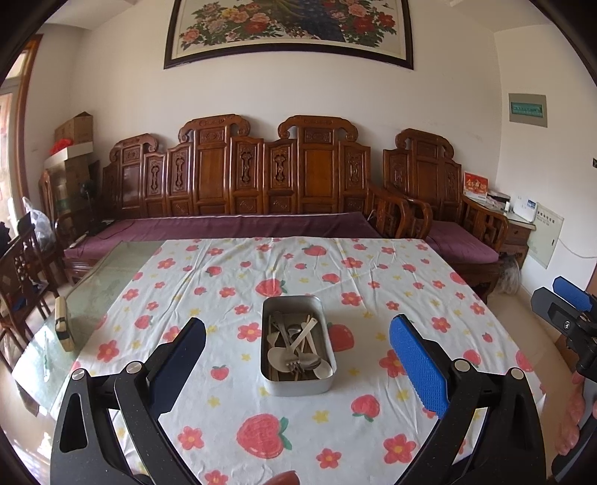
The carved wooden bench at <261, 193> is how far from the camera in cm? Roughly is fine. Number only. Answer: 143
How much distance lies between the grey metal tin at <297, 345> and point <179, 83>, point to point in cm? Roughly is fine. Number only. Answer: 179
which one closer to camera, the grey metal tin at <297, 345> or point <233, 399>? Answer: point <233, 399>
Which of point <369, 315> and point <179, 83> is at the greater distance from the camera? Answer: point <179, 83>
